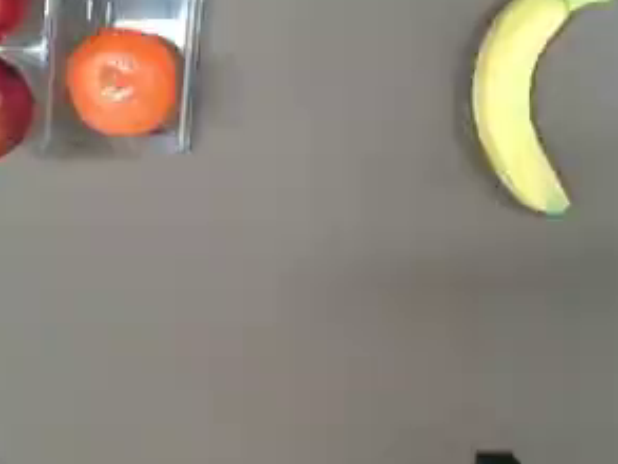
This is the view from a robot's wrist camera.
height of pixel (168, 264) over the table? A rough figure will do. 0 inches
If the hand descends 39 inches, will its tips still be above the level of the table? No
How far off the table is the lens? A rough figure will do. 24 inches
